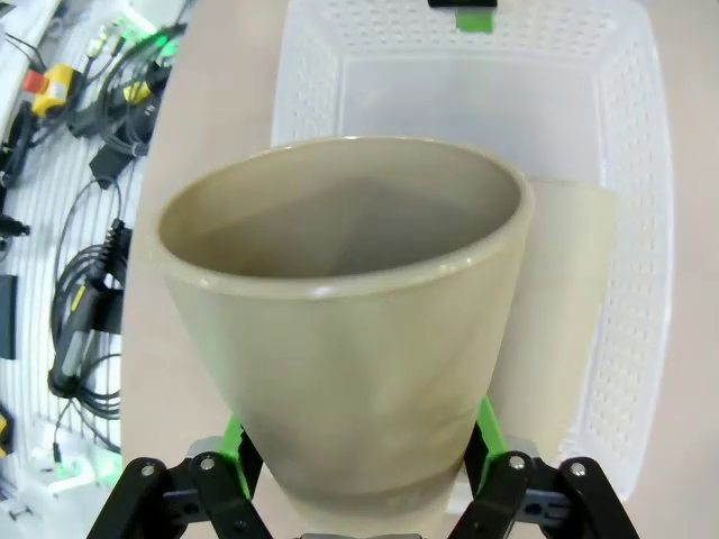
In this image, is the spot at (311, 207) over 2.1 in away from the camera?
yep
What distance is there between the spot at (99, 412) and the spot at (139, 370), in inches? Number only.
10.5
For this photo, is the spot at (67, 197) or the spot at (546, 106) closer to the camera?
spot at (546, 106)
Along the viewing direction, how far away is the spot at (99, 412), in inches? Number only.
18.6
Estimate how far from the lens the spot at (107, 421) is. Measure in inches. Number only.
18.7
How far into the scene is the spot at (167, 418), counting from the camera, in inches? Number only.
11.8
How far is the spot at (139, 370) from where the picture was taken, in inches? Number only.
12.1
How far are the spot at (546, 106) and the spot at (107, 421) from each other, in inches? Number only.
24.8
